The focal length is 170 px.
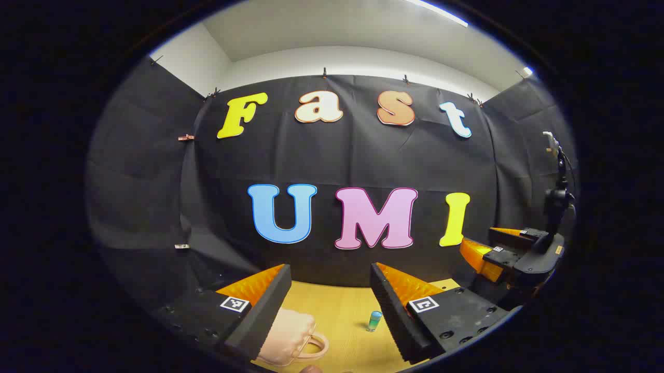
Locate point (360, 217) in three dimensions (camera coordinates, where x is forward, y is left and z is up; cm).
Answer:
(71.6, -12.6, -13.7)

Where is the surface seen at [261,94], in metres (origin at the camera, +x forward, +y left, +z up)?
(0.776, 0.423, 0.655)

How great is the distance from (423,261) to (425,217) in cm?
28.1

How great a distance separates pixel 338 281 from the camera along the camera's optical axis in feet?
2.492

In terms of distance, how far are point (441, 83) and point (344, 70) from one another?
771 mm

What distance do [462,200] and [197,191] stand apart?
1458 mm

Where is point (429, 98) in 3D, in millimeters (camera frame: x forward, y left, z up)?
(722, -582, 620)

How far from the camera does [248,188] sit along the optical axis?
0.745 meters

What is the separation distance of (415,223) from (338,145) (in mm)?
552

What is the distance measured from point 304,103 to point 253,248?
91.3cm

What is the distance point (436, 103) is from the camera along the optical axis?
71.5 centimetres

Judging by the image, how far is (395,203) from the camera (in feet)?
2.317

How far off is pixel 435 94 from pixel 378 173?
73.8cm

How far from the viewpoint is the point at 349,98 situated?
0.755m

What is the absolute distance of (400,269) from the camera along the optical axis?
2.345ft

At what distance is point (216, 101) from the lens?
2.604ft

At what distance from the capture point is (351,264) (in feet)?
2.429

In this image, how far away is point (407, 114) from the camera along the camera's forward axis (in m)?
0.730
